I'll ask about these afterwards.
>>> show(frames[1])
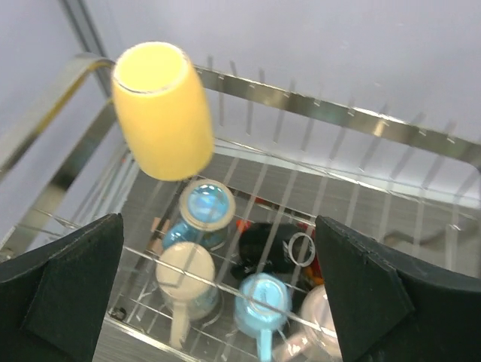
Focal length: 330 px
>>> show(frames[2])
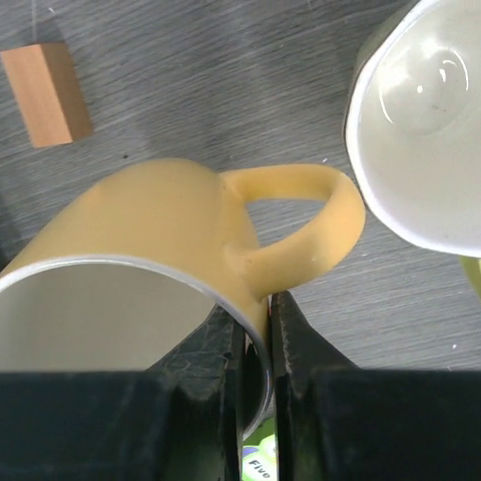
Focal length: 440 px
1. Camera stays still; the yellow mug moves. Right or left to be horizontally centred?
right
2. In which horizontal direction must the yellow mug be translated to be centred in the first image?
right
